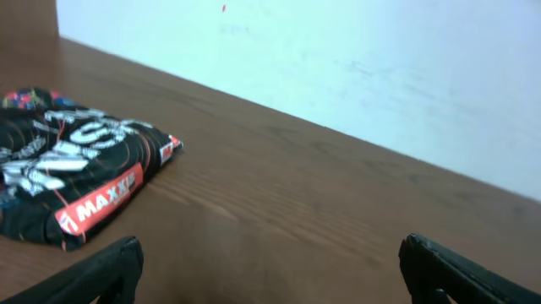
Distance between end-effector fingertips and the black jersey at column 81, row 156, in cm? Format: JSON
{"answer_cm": 25.5}
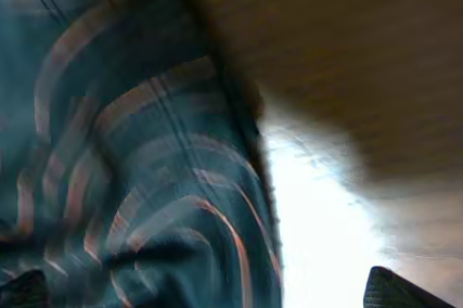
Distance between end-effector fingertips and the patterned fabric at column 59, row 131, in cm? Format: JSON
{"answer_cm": 8.5}
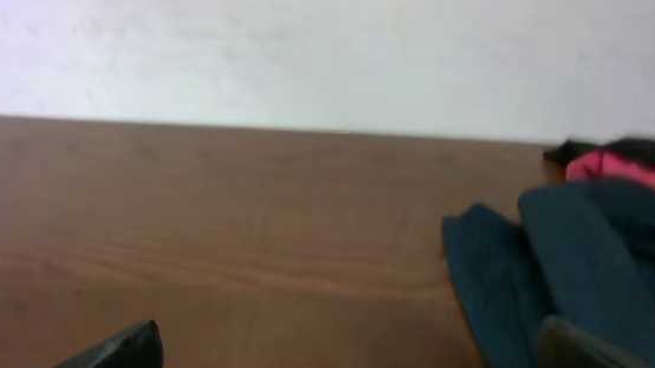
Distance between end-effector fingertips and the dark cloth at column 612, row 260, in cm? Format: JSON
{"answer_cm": 26.3}
